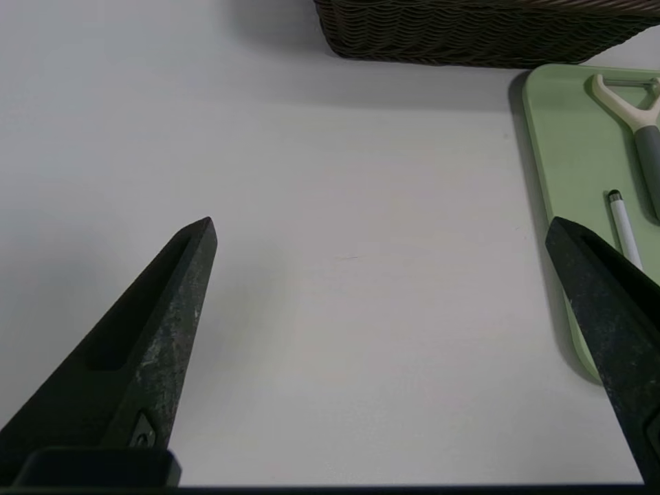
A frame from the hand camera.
In this picture, how far from the camera is pixel 346,318, in centimetres? No need to be exact. Leave out the unit.
29
Could you tell me how far apart pixel 322,278 and pixel 357,31 really are, in centimetres? No need to be exact. Leave out the unit.
19
Of pixel 637,91 and pixel 235,272, which lies nearer to the camera?
pixel 235,272
How far away does pixel 637,78 sit from the point where this was shot, in centimetres? No need to be exact. Leave out the unit.
38
Which is nearest the camera out of pixel 357,31 and pixel 529,452?
pixel 529,452
Check whether the distance from the camera to pixel 322,278 is below 56 centimeters.
yep
Based on this photo, what's the distance between pixel 637,78 and pixel 637,91, in centimetres? No need to be exact. Leave out the unit.
1
